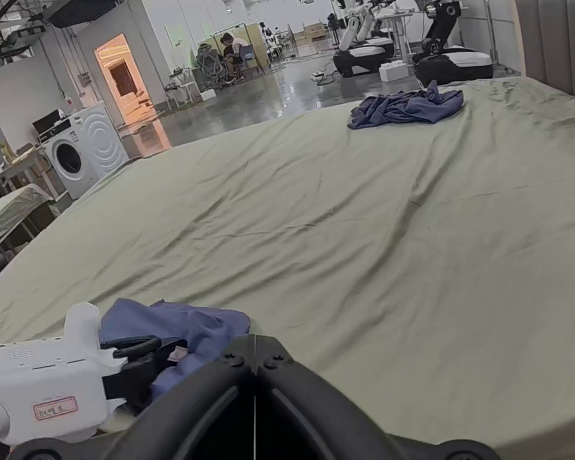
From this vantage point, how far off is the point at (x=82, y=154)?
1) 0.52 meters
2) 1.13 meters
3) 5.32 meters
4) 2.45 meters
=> 4) 2.45 meters
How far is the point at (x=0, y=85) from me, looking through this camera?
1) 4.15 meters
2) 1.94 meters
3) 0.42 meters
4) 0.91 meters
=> 1) 4.15 meters
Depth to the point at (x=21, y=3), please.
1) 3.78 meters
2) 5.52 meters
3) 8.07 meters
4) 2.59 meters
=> 1) 3.78 meters
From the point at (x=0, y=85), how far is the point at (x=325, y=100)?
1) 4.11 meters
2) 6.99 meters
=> 2) 6.99 meters
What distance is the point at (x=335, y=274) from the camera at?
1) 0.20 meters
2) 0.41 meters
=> 2) 0.41 meters
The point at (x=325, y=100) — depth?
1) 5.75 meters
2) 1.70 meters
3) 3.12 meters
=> 3) 3.12 meters
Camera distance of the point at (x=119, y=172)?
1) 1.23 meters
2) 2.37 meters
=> 1) 1.23 meters
